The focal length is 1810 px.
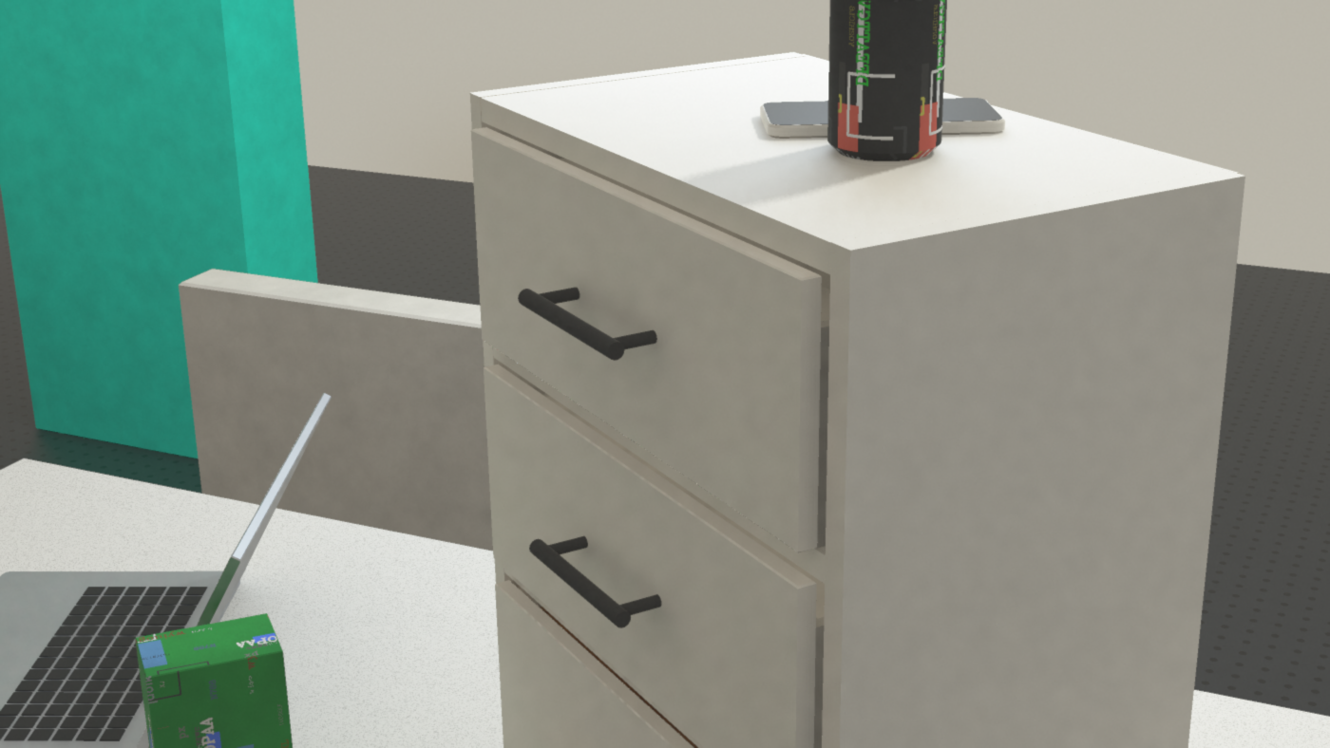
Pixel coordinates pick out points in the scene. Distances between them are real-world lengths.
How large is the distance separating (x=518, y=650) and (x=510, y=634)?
14mm

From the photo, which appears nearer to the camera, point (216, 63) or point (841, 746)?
point (841, 746)

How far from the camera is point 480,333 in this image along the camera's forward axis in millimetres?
2472

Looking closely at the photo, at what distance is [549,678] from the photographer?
4.180 ft

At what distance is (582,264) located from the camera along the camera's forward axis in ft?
3.618

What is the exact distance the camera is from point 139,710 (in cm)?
147.0

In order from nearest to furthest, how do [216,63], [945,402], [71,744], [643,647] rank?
[945,402] < [643,647] < [71,744] < [216,63]

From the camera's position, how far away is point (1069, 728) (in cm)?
105.7

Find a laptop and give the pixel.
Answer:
(94, 632)

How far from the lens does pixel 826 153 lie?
3.468 feet

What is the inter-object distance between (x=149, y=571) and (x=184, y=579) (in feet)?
0.134

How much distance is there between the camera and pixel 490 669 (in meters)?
1.547

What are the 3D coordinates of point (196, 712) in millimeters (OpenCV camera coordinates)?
(-325, 235, 1258)

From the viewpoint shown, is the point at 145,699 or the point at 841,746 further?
the point at 145,699

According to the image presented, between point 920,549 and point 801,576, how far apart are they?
64 millimetres

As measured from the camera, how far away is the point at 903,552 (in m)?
0.948

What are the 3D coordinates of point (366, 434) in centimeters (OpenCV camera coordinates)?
(-43.1, 8.7, 261.4)

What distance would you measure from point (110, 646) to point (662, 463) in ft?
2.310
